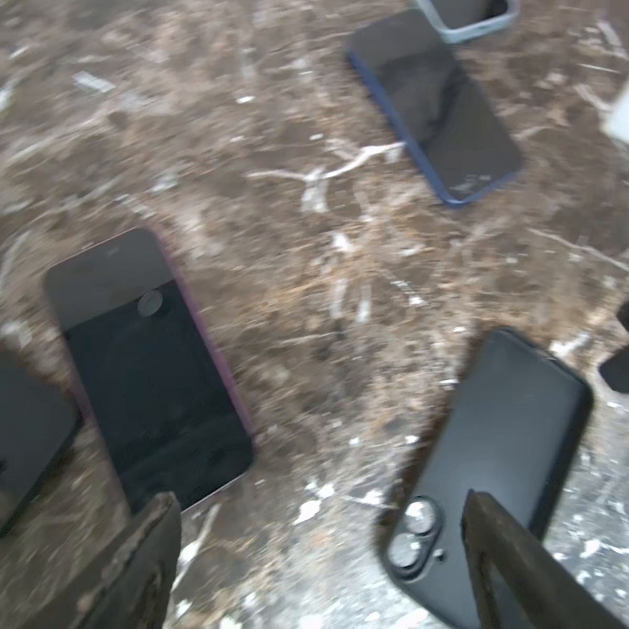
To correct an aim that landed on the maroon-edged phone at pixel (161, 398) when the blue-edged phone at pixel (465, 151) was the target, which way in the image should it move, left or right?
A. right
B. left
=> A
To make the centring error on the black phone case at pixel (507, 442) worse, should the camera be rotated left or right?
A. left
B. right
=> A
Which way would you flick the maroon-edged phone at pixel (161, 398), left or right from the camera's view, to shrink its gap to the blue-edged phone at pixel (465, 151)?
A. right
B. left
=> A
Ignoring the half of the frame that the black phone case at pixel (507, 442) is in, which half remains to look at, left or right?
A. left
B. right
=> A
